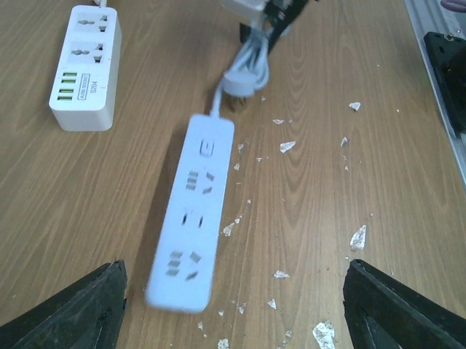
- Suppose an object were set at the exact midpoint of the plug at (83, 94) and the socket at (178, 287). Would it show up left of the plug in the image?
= no
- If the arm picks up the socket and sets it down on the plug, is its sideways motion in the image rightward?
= no
